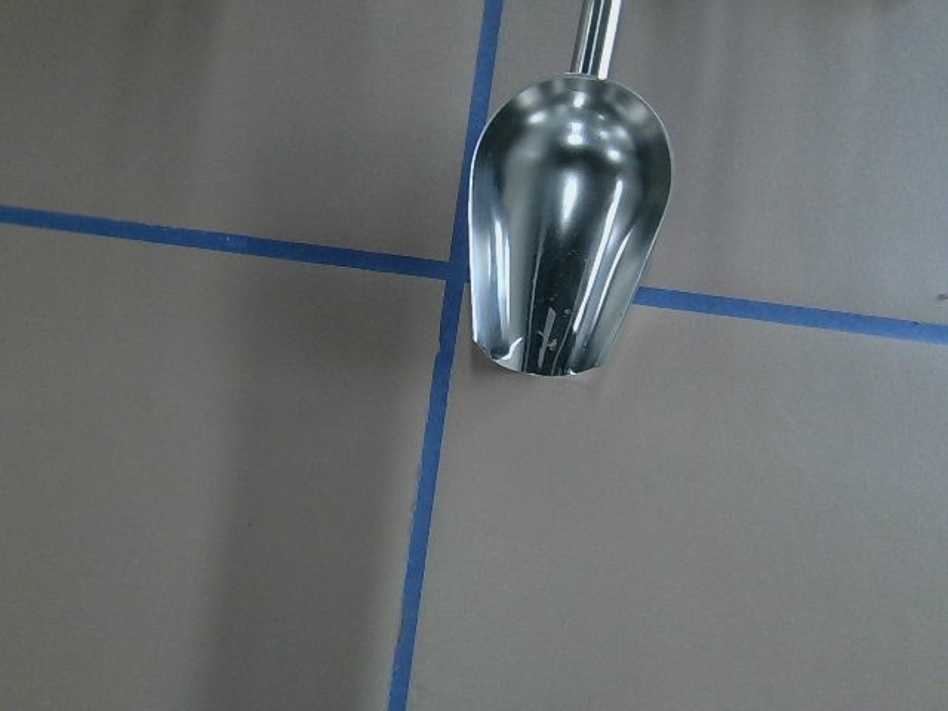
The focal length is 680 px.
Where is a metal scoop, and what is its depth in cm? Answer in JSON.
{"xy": [571, 171], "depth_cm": 33.3}
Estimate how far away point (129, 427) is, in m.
0.374
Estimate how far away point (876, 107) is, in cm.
36.5
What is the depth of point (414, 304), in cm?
37.1
